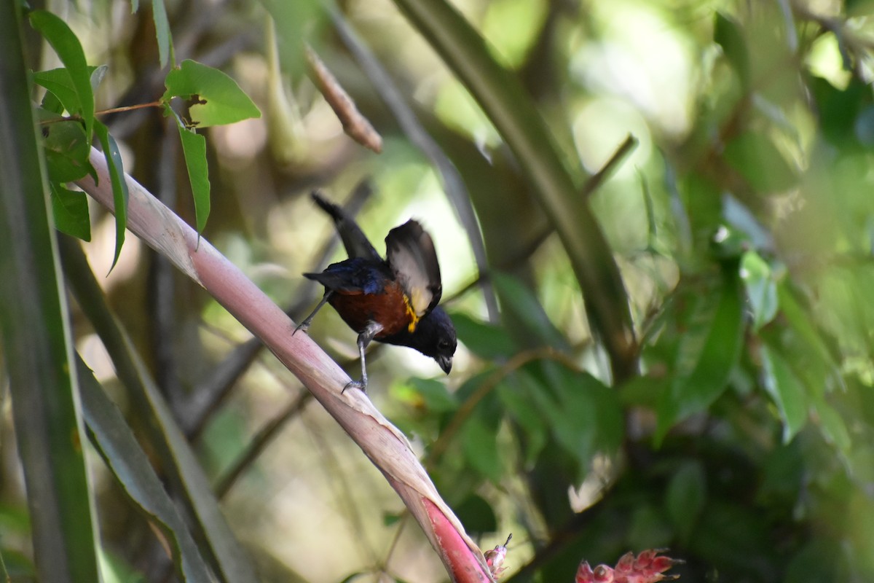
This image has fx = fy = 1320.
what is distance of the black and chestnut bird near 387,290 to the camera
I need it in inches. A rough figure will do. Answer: approximately 28 inches
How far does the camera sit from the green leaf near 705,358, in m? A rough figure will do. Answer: approximately 0.71 metres
